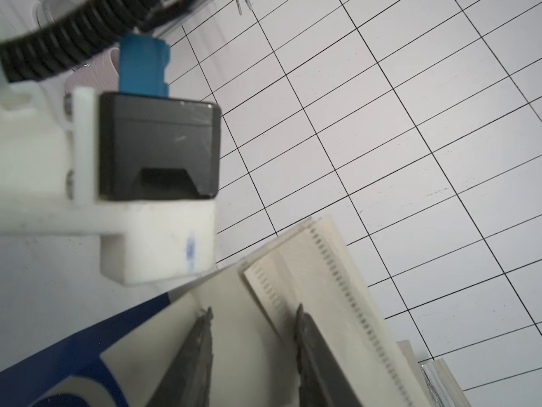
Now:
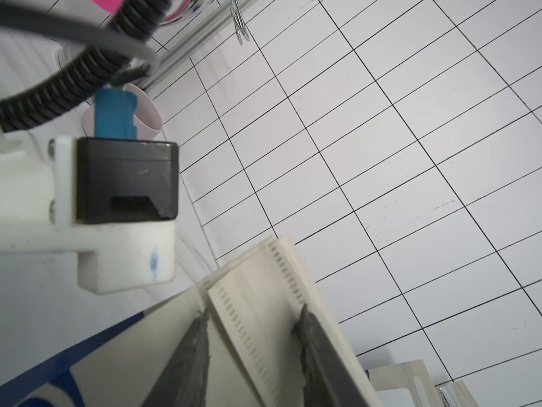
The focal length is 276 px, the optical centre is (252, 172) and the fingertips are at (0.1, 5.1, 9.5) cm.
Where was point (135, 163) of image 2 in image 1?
[171, 128]
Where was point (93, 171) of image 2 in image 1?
[120, 135]
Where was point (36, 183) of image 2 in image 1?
[49, 149]
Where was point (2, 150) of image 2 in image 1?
[7, 105]
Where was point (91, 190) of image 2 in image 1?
[118, 159]
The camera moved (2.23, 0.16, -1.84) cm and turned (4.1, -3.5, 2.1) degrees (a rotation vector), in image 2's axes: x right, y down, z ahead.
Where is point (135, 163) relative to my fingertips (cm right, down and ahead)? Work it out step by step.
Match in image 1: (171, 128)
Lens distortion: small
Without the rotation = (171, 128) rotated by (-4.1, 3.5, -2.1) degrees = (188, 151)
Parallax in x = 188 - 135 = 53 px
Pixels from centre = 188 - 252 = -64 px
Depth = (focal length * move right - pixels from centre * move ahead) / parallax = (276 * 2.23 - (-64) * (-1.84)) / 53 = (615.48 - 117.76) / 53 = 497.72 / 53 = 9.4 cm
Right of the camera = (x - centre x) * depth / focal length = (135 - 252) * 9.4 / 276 = -4.0 cm
Down from the camera = (y - centre y) * depth / focal length = (163 - 172) * 9.4 / 276 = -0.3 cm
From the fingertips = (right, down, depth) - fingertips = (-4.0, -0.3, 9.4) - (0.1, 5.1, 9.5) = (-4.1, -5.4, -0.1) cm
Between the fingers? no
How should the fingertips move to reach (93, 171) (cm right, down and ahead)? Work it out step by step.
Match in image 1: (120, 135)
Lens distortion: small
Without the rotation = (120, 135) rotated by (-4.1, 3.5, -2.1) degrees = (140, 160)
Parallax in x = 140 - 93 = 47 px
Pixels from centre = 140 - 252 = -112 px
Depth = (focal length * move right - pixels from centre * move ahead) / parallax = (276 * 2.23 - (-112) * (-1.84)) / 47 = (615.48 - 206.08) / 47 = 409.4 / 47 = 8.7 cm
Right of the camera = (x - centre x) * depth / focal length = (93 - 252) * 8.7 / 276 = -5.0 cm
Down from the camera = (y - centre y) * depth / focal length = (171 - 172) * 8.7 / 276 = 0.0 cm
From the fingertips = (right, down, depth) - fingertips = (-5.0, 0.0, 8.7) - (0.1, 5.1, 9.5) = (-5.1, -5.1, -0.8) cm
Between the fingers? no
